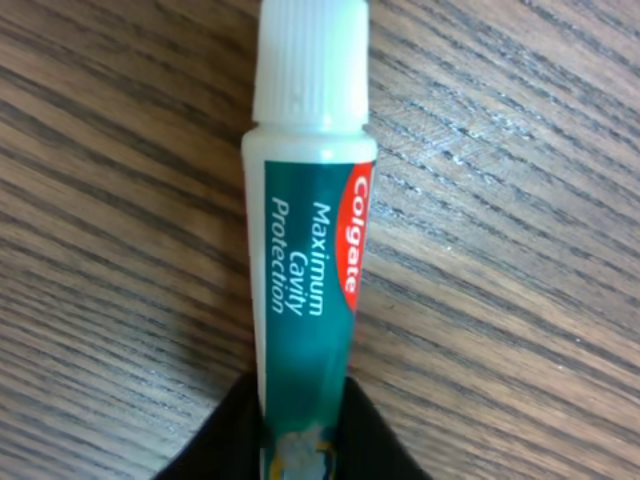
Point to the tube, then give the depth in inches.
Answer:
x=308, y=267, 2.6 in
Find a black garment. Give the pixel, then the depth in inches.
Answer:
black garment not visible
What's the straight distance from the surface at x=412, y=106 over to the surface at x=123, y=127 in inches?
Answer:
2.2
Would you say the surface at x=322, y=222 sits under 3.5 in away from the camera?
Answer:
yes
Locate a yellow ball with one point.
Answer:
no yellow ball in this image
